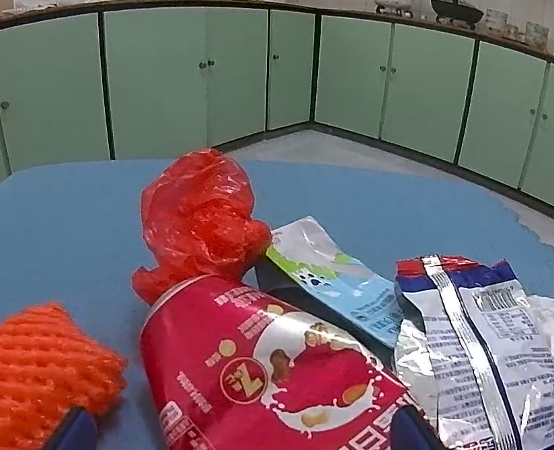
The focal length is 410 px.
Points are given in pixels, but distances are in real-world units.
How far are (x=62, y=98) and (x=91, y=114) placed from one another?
143mm

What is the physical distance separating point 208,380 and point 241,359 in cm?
1.4

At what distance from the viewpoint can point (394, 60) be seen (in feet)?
6.87

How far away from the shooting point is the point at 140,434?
15.5 centimetres

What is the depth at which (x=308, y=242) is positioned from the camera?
0.781 ft

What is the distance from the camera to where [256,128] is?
87.14 inches

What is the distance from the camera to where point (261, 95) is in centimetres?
214.9

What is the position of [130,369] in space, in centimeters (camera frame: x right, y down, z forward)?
(-7.3, 7.1, 18.8)

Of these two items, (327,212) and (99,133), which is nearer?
(327,212)

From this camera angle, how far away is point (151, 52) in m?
1.54

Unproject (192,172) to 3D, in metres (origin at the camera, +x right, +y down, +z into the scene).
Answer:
(-0.041, -0.027, 0.203)

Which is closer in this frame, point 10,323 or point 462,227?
point 10,323

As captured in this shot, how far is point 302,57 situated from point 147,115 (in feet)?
3.56

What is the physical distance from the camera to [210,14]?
5.544ft

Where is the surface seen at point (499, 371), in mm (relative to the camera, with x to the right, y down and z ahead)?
(98, 58, 151)

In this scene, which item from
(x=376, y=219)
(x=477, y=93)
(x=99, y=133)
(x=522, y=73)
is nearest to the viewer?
(x=376, y=219)

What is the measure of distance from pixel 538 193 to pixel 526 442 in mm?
2103

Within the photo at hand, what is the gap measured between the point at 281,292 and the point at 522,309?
4.90 inches

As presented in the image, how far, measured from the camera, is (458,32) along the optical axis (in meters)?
1.81

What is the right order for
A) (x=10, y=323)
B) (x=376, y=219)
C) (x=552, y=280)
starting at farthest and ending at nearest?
(x=376, y=219) > (x=552, y=280) > (x=10, y=323)

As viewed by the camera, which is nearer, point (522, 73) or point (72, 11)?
point (72, 11)

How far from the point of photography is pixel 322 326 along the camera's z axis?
0.505 ft

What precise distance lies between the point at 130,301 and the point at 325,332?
0.14m
